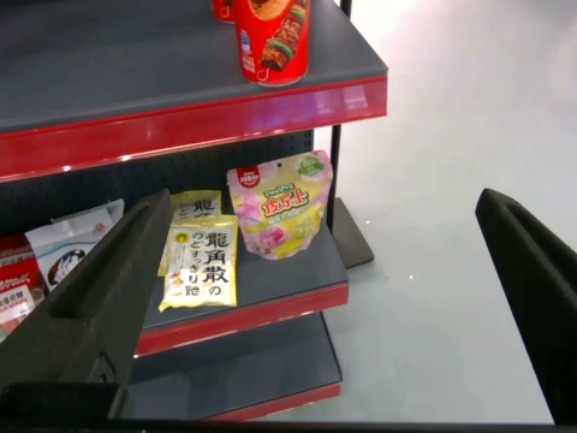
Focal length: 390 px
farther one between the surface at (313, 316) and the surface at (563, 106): The surface at (563, 106)
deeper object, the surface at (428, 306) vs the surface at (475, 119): The surface at (475, 119)
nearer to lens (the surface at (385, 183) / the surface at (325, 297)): The surface at (325, 297)
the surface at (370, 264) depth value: 144 cm
